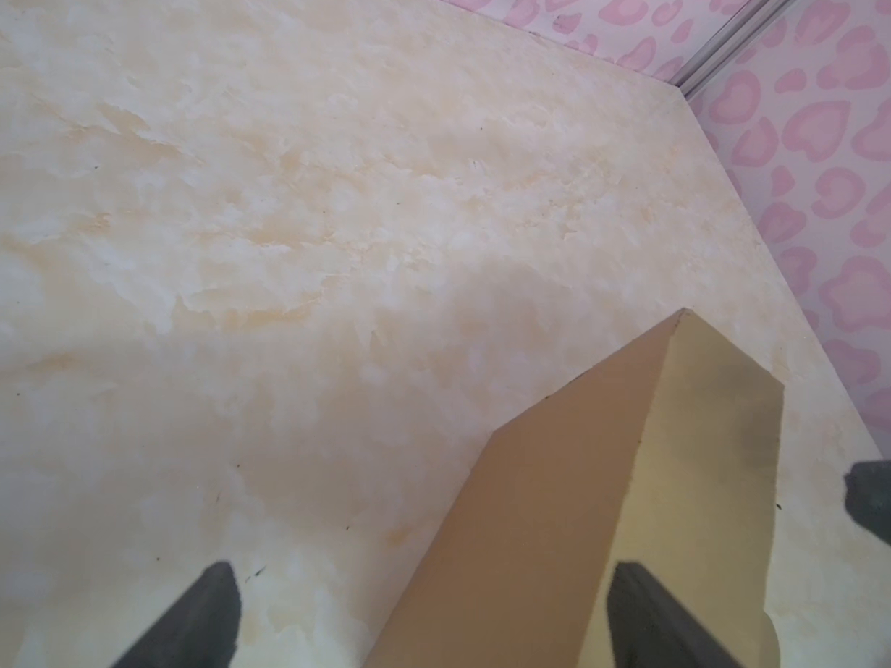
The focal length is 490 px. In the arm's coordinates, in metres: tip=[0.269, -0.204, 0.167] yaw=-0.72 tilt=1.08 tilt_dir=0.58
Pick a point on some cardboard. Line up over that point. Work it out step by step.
Cardboard: pixel (635, 468)
Where the gripper would land: (250, 617)
Error right in the picture ≈ 0.079 m
Error up in the picture ≈ 0.034 m
Picture right, in the arm's axes = (cos(yaw), sin(yaw)) = (cos(-0.72), sin(-0.72)) = (0.752, -0.659)
Picture up, in the arm's axes = (-sin(yaw), cos(yaw)) = (0.659, 0.752)
Move = error right × picture right + error up × picture up = 0.079 × (0.752, -0.659) + 0.034 × (0.659, 0.752) = (0.082, -0.026) m
Goal = tip + move = (0.269, -0.204) + (0.082, -0.026) = (0.351, -0.230) m
Distance to move = √(0.082² + (-0.026)²) = 0.086 m
Lined up before moving (within 0.02 m)? 0.086 ≥ 0.02, so no
